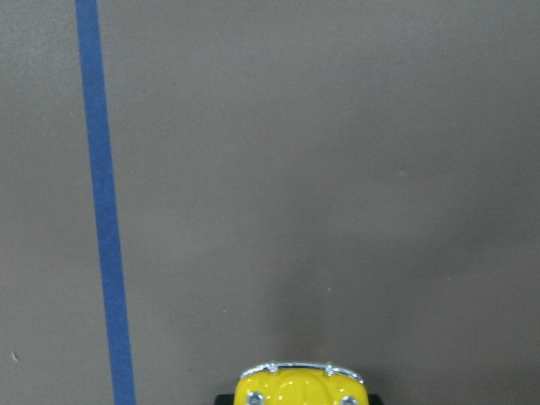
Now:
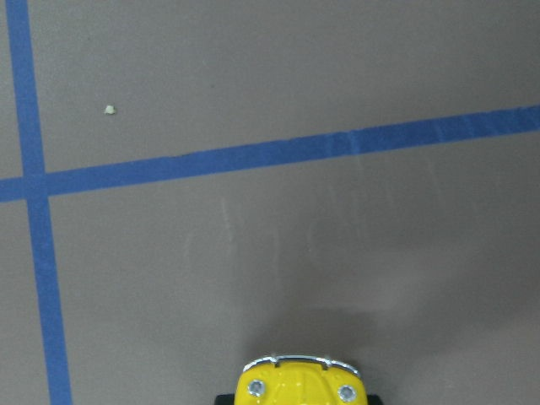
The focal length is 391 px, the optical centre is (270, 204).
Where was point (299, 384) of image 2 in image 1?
moved
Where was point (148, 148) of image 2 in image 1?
out of view
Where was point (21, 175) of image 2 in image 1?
out of view
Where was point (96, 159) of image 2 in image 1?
out of view
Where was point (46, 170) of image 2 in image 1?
out of view
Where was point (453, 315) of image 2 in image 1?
out of view
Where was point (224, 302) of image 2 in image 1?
out of view
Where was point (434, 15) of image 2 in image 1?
[507, 367]
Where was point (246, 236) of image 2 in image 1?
out of view
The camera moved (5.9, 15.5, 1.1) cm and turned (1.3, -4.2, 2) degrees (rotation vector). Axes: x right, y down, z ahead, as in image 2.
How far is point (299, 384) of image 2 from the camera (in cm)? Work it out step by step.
In image 1: it moved, so can't triangulate
Depth by eye ≈ 13.6 cm
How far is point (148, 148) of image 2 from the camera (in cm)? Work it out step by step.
In image 1: out of view, so can't triangulate
Depth by eye ≈ 17.1 cm
